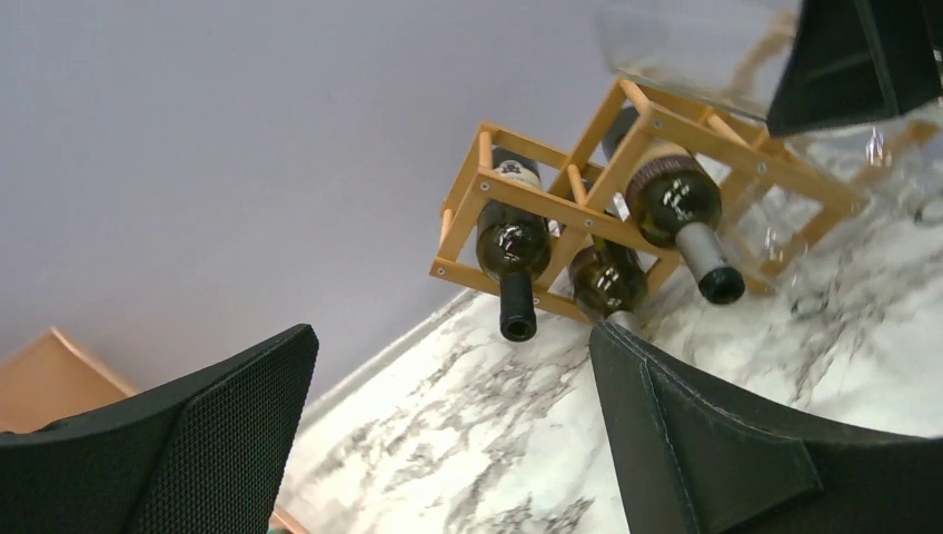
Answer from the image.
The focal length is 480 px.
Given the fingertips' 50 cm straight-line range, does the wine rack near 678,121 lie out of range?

no

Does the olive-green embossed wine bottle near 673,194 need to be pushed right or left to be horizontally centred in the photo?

left

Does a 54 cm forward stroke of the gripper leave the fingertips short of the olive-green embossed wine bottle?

no

